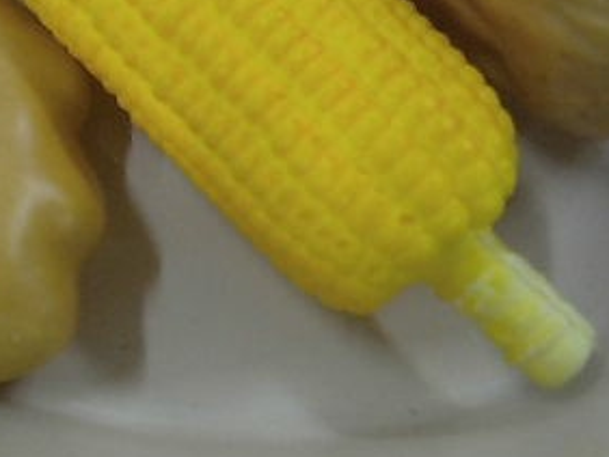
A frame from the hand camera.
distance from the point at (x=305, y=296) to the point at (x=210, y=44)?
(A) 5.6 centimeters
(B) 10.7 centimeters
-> (A) 5.6 centimeters
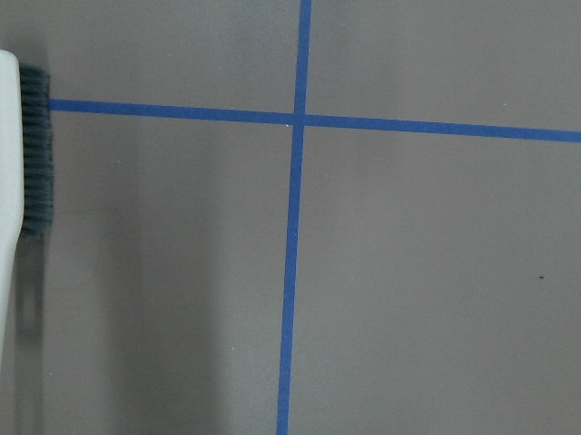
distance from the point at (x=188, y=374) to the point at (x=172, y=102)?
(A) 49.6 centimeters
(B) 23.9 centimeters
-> (B) 23.9 centimeters
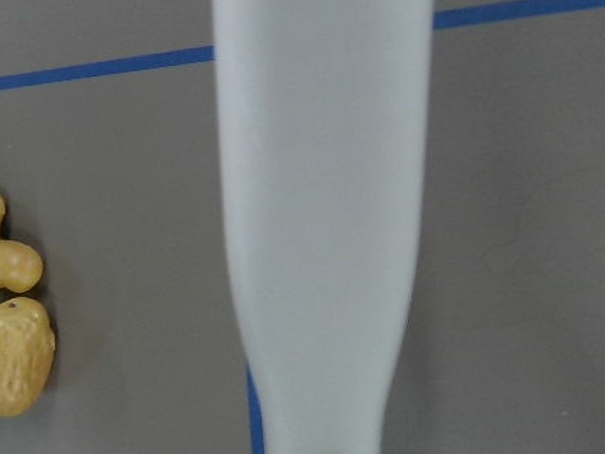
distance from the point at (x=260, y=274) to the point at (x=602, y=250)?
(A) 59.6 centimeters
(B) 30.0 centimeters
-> (B) 30.0 centimeters
